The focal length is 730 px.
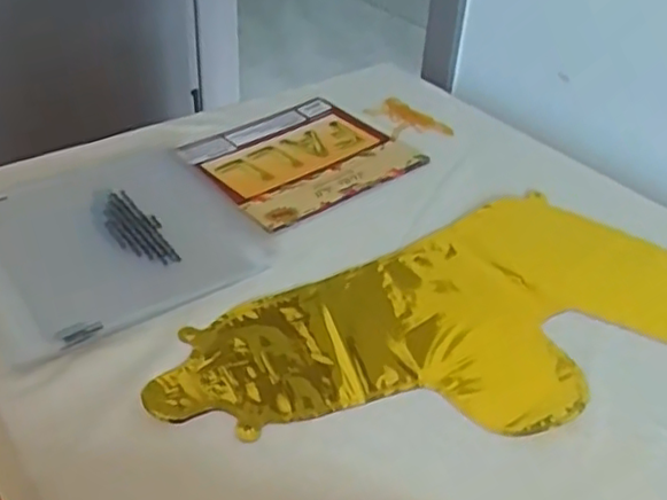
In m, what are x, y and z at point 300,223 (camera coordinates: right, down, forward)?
(-0.029, -0.023, 0.628)

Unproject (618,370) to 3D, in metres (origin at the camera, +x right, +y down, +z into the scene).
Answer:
(0.192, 0.082, 0.504)

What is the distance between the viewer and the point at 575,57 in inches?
41.57

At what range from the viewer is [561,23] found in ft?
3.390

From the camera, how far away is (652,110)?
1082 millimetres

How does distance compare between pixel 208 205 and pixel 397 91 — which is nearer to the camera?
pixel 208 205

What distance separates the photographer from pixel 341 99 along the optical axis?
0.883 meters

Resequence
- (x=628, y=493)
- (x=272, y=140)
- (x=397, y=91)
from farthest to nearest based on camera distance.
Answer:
(x=397, y=91) > (x=272, y=140) > (x=628, y=493)

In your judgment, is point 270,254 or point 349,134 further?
point 349,134

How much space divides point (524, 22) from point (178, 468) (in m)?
0.834

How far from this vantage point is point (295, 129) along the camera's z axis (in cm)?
76.9

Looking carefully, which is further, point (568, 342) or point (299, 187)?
point (299, 187)

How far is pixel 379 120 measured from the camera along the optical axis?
80.0cm

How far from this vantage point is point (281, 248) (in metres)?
0.599

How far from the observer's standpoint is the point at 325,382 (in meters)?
0.479

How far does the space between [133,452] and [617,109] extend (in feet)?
2.978

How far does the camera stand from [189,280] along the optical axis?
21.55 inches

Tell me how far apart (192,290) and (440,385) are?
0.193 meters

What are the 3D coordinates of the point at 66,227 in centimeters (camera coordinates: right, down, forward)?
(-22.2, -1.9, 59.7)

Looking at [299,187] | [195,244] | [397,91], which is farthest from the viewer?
[397,91]

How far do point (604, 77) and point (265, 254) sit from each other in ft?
2.305

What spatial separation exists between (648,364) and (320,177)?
0.324 meters

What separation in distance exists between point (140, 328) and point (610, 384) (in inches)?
12.64
